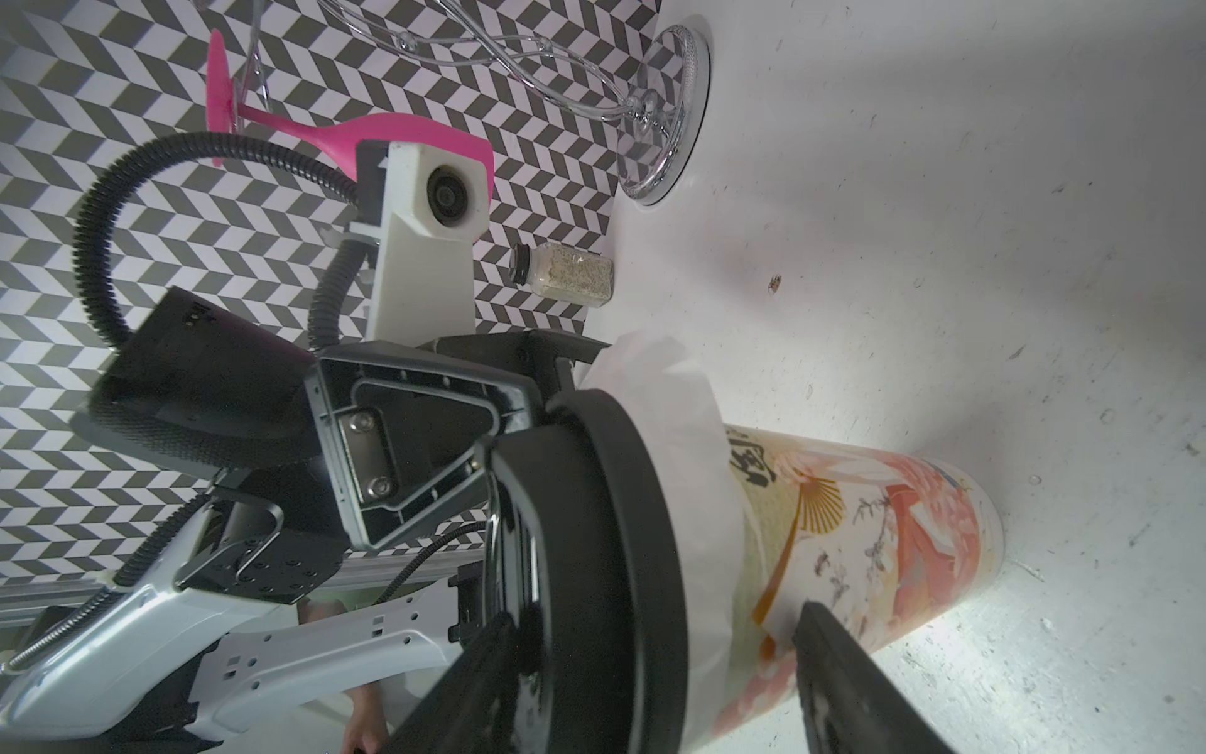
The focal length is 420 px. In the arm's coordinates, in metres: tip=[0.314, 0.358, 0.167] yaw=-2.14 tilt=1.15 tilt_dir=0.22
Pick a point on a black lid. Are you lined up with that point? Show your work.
Black lid: at (521, 255)
Where the gripper would land if it went straight down: (621, 626)
Gap right in the picture ≈ -0.317 m
Gap up in the picture ≈ 0.260 m
Picture right, in the arm's axes = (cos(yaw), sin(yaw)) = (cos(-2.14), sin(-2.14)) = (-0.539, -0.842)
Picture up, in the arm's axes = (-sin(yaw), cos(yaw)) = (0.842, -0.539)
Move = gap right · picture right + gap up · picture up = -0.317 · (-0.539, -0.842) + 0.260 · (0.842, -0.539) = (0.390, 0.127) m
New position = tip + move = (0.314, 0.358) + (0.390, 0.127) = (0.704, 0.485) m
Length of the move = √(0.390² + 0.127²) = 0.410 m
Lined up (within 0.02 m)? 0.410 ≥ 0.02, so no
